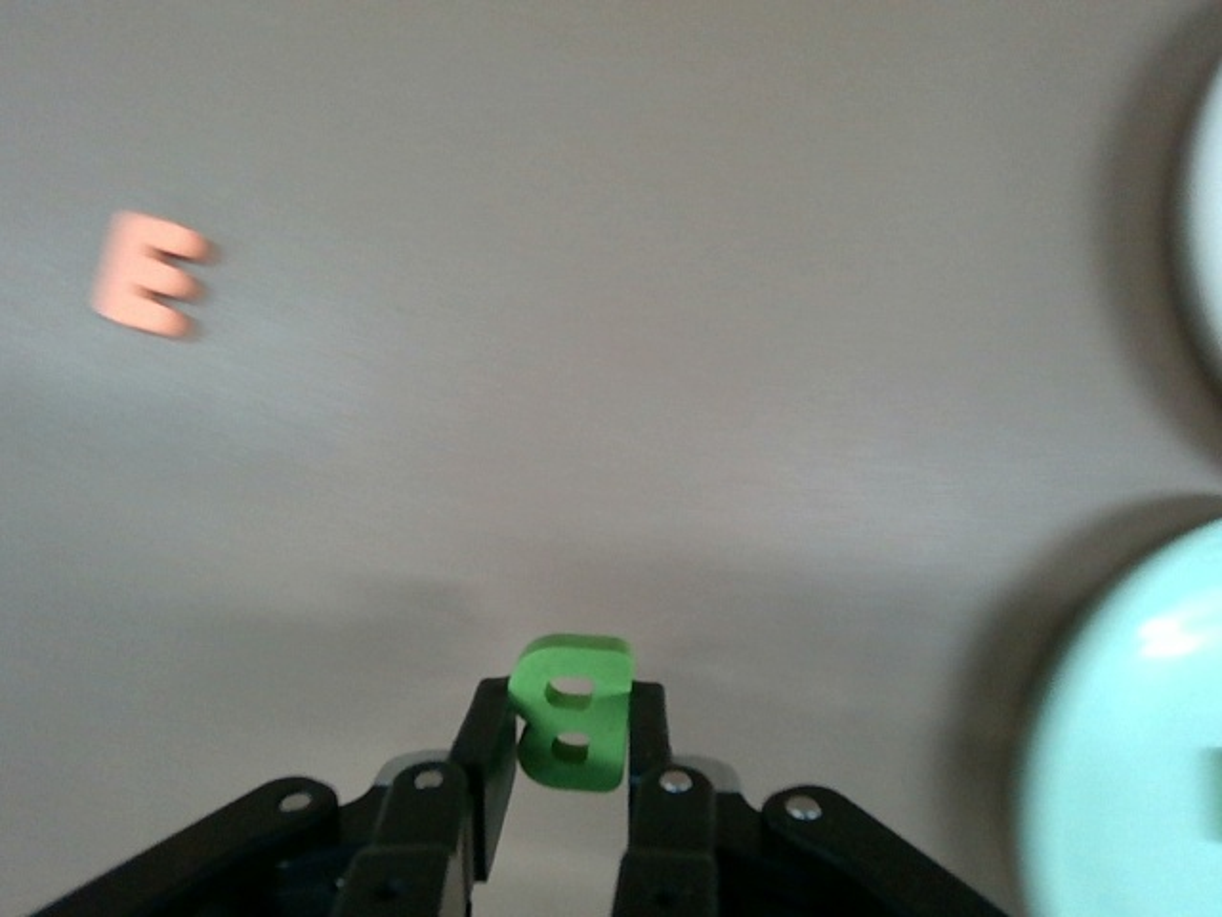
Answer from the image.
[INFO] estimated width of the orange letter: 30 mm
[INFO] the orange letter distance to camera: 210 mm
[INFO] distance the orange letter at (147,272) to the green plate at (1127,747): 331 mm
